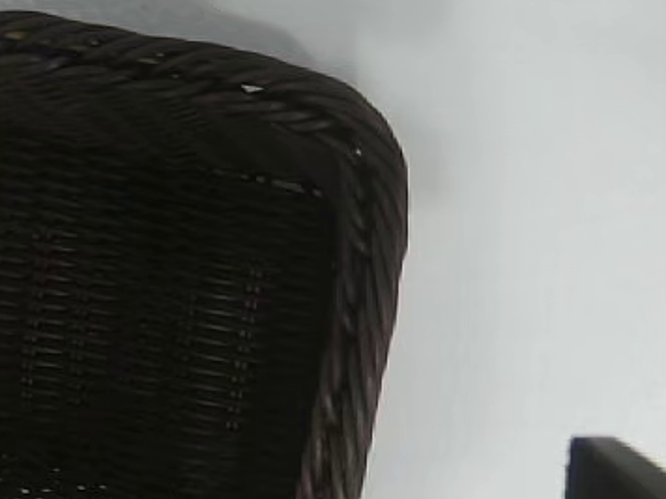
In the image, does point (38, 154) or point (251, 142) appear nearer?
point (251, 142)

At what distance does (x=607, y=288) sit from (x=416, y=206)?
6.9 centimetres

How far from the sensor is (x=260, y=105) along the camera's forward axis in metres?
0.241

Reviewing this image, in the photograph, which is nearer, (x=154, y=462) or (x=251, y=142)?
(x=251, y=142)

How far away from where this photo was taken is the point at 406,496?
33.8 centimetres

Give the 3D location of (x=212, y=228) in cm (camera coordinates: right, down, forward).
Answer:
(-4.4, -0.8, 34.9)

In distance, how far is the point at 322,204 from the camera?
34.1 centimetres

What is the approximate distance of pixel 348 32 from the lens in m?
0.347

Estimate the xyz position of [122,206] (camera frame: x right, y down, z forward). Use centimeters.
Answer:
(-7.9, -1.6, 35.6)

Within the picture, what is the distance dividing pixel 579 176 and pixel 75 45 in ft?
0.565

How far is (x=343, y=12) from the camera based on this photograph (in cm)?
34.8

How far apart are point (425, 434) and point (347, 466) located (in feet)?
0.337

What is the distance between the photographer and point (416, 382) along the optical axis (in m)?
0.338

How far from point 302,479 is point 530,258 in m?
0.129

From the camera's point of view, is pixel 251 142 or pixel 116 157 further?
pixel 116 157

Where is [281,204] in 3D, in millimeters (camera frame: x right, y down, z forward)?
(-19, -16, 344)

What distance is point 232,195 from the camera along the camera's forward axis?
348 millimetres

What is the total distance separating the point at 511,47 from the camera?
1.102ft

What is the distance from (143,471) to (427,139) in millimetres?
160

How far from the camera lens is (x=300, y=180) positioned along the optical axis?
0.335 meters

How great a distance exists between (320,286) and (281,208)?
32 millimetres
